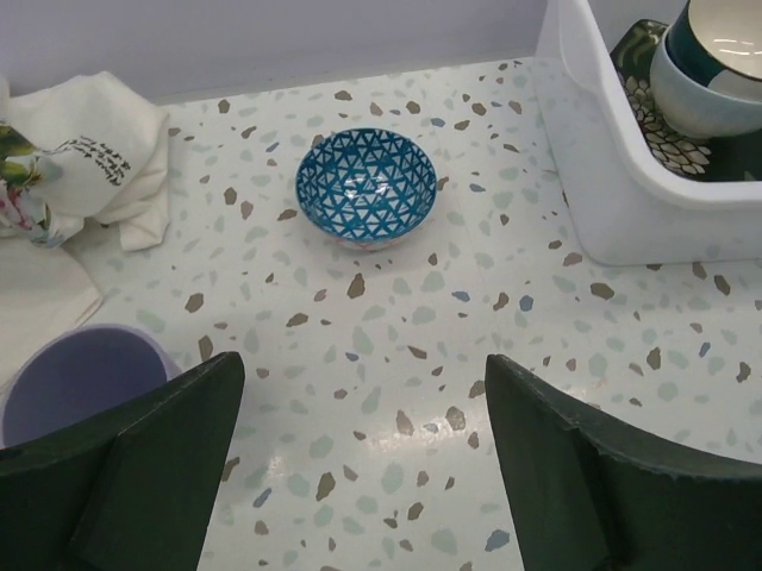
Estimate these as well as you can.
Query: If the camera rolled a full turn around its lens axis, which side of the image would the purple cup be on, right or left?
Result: Left.
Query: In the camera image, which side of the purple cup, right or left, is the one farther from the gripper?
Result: Left.
